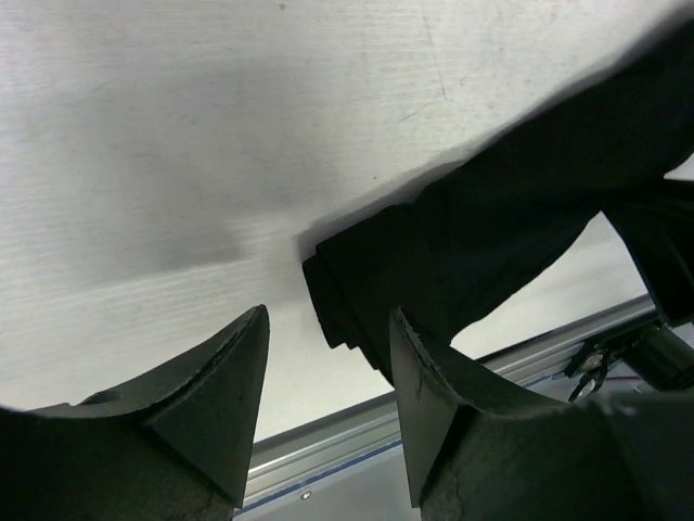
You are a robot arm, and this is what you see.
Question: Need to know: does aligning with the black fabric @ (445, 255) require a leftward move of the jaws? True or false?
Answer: false

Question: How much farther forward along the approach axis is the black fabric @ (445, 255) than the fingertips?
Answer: 47 mm

